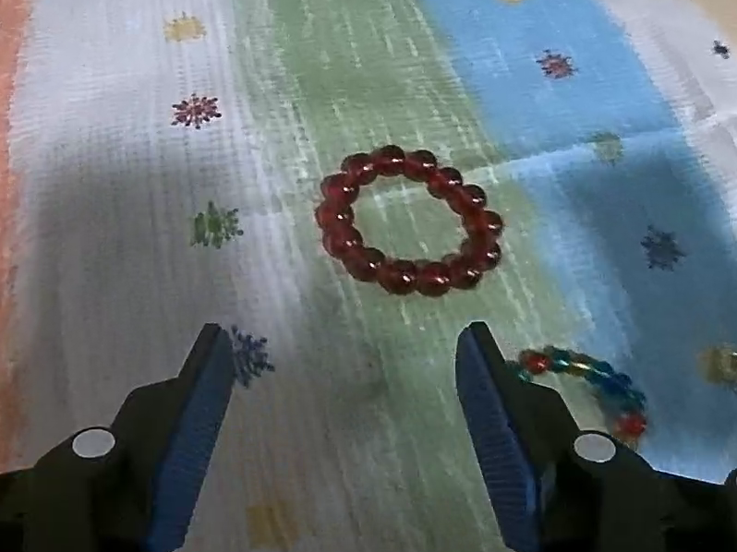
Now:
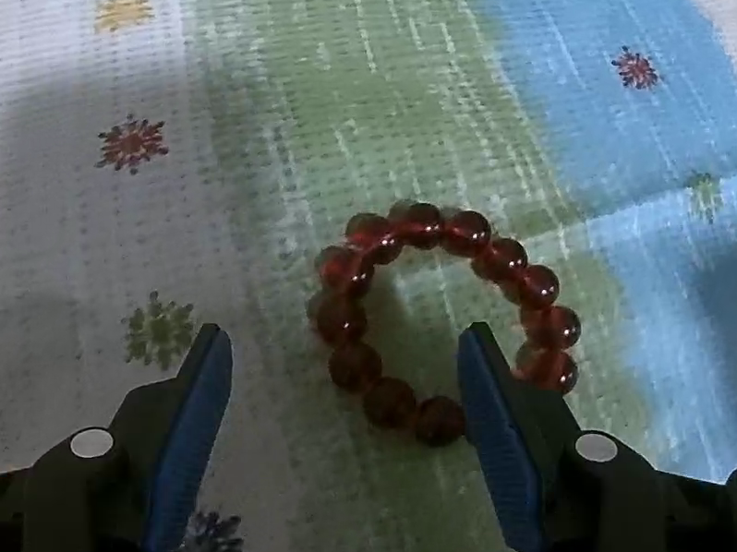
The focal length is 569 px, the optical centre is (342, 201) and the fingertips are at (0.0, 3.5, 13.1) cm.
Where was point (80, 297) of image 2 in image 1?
[159, 207]
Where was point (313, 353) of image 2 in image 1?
[318, 239]
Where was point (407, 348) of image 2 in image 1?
[381, 235]
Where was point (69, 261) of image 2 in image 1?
[152, 184]
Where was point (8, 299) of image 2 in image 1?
[105, 211]
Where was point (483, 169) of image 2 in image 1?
[434, 128]
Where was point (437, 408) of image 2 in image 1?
[399, 268]
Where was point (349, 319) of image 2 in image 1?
[342, 214]
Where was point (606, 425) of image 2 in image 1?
[528, 300]
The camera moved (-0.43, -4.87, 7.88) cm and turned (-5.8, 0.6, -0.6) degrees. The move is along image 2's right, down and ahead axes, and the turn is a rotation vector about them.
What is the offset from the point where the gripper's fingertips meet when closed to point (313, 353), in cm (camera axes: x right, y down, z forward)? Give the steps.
Same point in image 1: (318, 239)
Lens distortion: small
Without the rotation = (318, 239) rotated by (5.8, -0.6, 0.6) degrees = (312, 181)
Disparity in y = 181 - 353 = -172 px
Pixels from centre = 181 - 201 = -20 px
Depth = (focal length * move down - pixels from centre * move ahead) / disparity = (569 * (-4.87) - (-20) * 7.88) / (-172) = (-2771.03 - (-157.6)) / (-172) = -2613.43 / (-172) = 15.2 cm
Right of the camera = (x - centre x) * depth / focal length = (313 - 342) * 15.2 / 569 = -0.8 cm
Down from the camera = (y - centre y) * depth / focal length = (353 - 201) * 15.2 / 569 = 4.1 cm
From the fingertips = (right, down, depth) - fingertips = (-0.8, 4.1, 15.2) - (0.0, 3.5, 13.1) = (-0.8, 0.6, 2.1) cm
Between the fingers? no
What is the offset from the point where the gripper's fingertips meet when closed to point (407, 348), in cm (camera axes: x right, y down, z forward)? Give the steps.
Same point in image 1: (381, 235)
Lens distortion: small
Without the rotation = (381, 235) rotated by (5.8, -0.6, 0.6) degrees = (375, 178)
Disparity in y = 178 - 348 = -170 px
Pixels from centre = 178 - 201 = -23 px
Depth = (focal length * move down - pixels from centre * move ahead) / disparity = (569 * (-4.87) - (-23) * 7.88) / (-170) = (-2771.03 - (-181.24)) / (-170) = -2589.79 / (-170) = 15.2 cm
Right of the camera: about 1.8 cm
Down from the camera: about 4.1 cm
From the fingertips = (right, down, depth) - fingertips = (1.8, 4.1, 15.2) - (0.0, 3.5, 13.1) = (1.8, 0.6, 2.1) cm
Between the fingers? no
